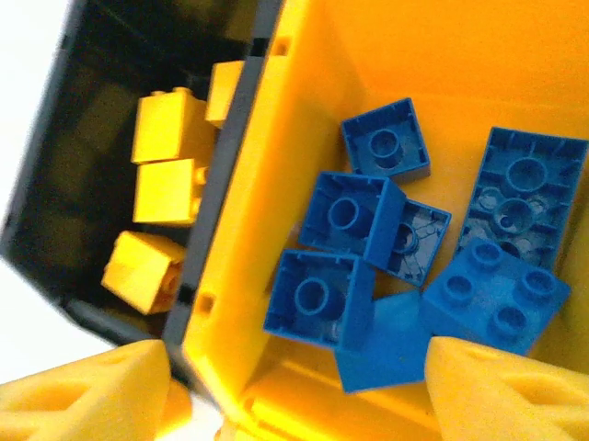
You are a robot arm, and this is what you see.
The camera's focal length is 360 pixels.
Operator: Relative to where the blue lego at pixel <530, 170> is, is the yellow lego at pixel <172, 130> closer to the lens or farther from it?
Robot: farther
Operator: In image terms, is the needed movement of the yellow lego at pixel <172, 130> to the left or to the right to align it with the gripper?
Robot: right
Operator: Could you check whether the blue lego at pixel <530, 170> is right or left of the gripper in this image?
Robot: right
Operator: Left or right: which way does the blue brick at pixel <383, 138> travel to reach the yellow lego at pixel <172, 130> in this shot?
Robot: left
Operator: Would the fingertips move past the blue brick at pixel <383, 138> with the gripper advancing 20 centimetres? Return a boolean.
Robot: true
